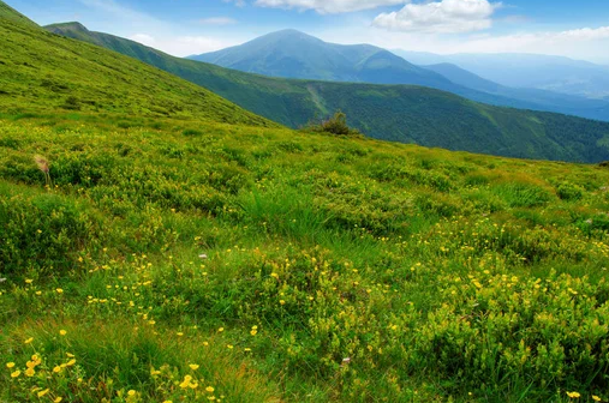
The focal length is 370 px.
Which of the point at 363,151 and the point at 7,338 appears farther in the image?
the point at 363,151

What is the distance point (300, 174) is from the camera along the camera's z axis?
10.9 m

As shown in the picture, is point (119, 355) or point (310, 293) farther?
point (310, 293)

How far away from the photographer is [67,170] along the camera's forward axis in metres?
8.79

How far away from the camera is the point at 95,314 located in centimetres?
411

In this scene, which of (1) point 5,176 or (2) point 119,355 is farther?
(1) point 5,176

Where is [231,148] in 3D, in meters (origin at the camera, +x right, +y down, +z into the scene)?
(-2.68, -1.94, 13.32)

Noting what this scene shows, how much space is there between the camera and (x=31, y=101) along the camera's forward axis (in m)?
49.7

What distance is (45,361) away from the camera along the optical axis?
9.56 feet

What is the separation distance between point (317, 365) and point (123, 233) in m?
4.10

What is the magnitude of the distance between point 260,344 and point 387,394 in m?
1.44

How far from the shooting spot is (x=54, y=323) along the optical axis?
3549mm

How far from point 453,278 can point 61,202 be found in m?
6.55

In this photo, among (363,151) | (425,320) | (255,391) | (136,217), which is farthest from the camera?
(363,151)

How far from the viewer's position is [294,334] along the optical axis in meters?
4.27

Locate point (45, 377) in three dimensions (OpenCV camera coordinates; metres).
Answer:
(-1.95, 1.33, 2.65)

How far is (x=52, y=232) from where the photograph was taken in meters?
5.64

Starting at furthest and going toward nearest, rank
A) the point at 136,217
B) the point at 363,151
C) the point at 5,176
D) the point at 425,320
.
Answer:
the point at 363,151 > the point at 5,176 > the point at 136,217 > the point at 425,320

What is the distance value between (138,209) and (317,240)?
3.63 meters

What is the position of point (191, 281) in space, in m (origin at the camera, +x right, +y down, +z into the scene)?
(-1.52, 1.07, 4.84)

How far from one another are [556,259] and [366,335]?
407 cm

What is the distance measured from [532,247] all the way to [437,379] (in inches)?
169

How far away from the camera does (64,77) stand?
7489 centimetres
